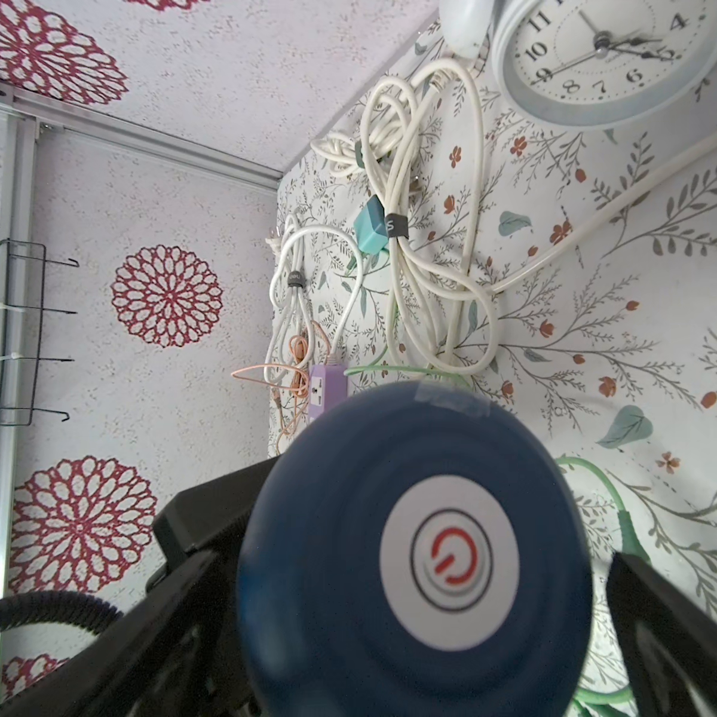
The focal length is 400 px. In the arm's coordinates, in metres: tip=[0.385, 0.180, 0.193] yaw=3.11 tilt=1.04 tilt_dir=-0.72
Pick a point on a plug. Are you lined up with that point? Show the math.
Plug: at (328, 379)
Where the gripper would land if lowered vertically: (420, 579)
Offset right in the image ≈ -0.388 m
Offset up in the image ≈ 0.064 m
Image right, in the arm's axes = (cos(yaw), sin(yaw)) = (cos(3.11), sin(3.11)) = (-1.000, 0.032)
Image up, in the arm's axes = (-sin(yaw), cos(yaw)) = (-0.032, -1.000)
Move = offset right × image right + offset up × image up = -0.388 × (-1.000, 0.032) + 0.064 × (-0.032, -1.000) = (0.386, -0.076) m
Goal = tip + move = (0.385, 0.180) + (0.386, -0.076) = (0.771, 0.104) m
Length of the move = √(0.386² + (-0.076)²) = 0.393 m
Lined up (within 0.02 m)? 0.393 ≥ 0.02, so no
